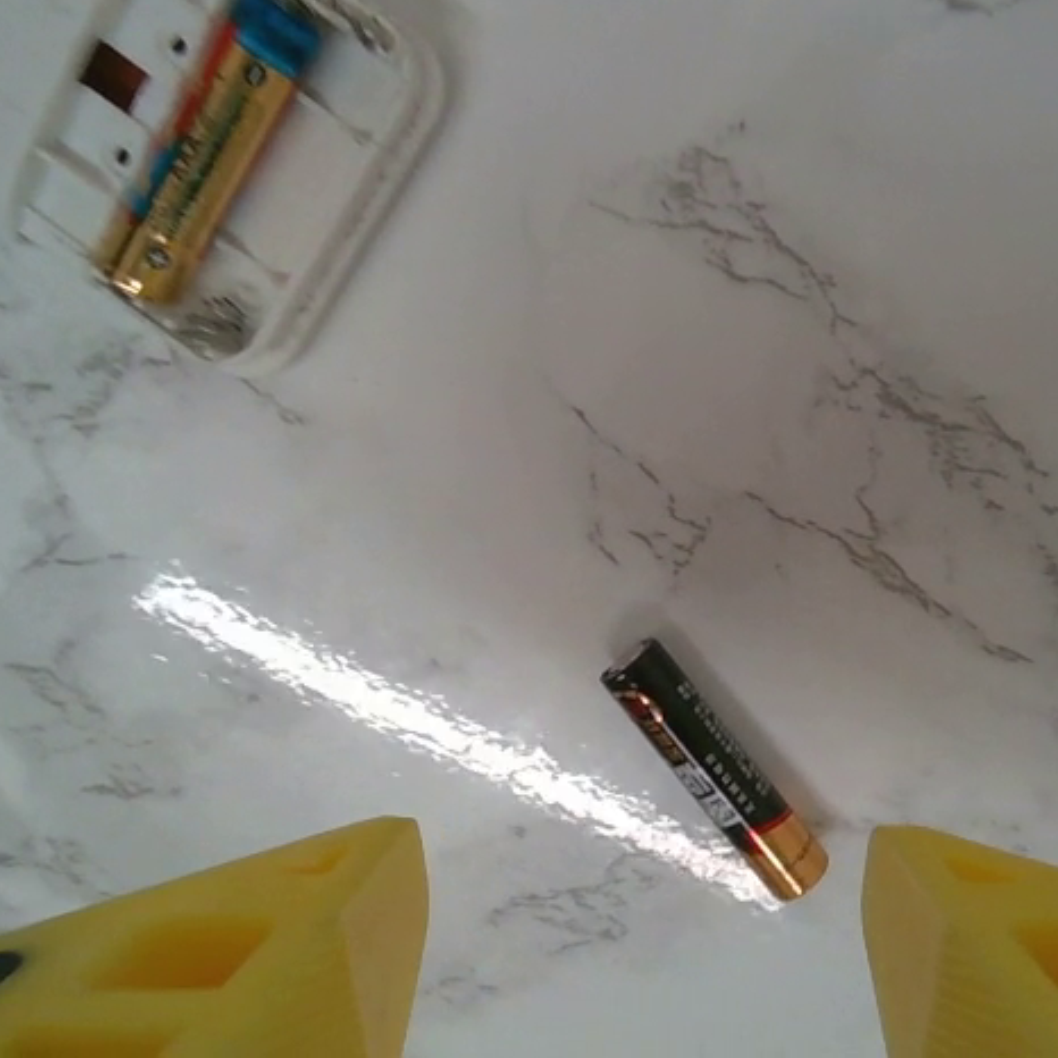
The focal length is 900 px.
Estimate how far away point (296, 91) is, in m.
0.121
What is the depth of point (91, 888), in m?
0.152
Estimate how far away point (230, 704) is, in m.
0.143
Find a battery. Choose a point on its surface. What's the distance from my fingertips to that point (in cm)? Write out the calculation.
Where the fingertips would meet: at (645, 865), depth ≈ 9.3 cm
Battery: at (648, 682), depth ≈ 12.7 cm
Forward = object depth − fingertip depth = 12.7 − 9.3 = 3.4 cm
Right of the fingertips ≈ 0.1 cm
Down from the fingertips ≈ -1.3 cm
Distance = √(forward² + right² + down²) = √(3.4² + 0.1² + (-1.3)²) = 3.6 cm
